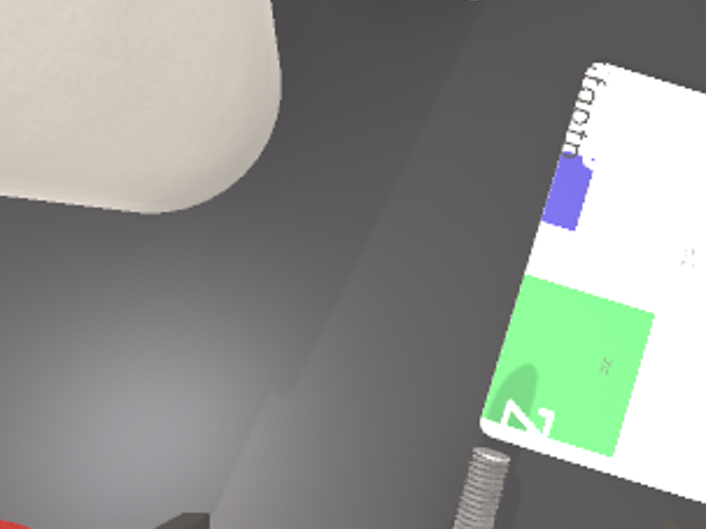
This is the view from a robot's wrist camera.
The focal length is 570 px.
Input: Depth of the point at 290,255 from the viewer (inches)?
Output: 5.0 inches
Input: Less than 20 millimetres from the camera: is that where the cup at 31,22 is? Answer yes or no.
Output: no
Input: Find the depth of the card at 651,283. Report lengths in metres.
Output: 0.122 metres
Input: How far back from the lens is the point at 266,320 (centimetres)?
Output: 12.7 centimetres
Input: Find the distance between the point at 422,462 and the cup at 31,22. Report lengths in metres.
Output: 0.106 metres
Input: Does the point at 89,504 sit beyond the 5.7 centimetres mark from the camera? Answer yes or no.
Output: yes
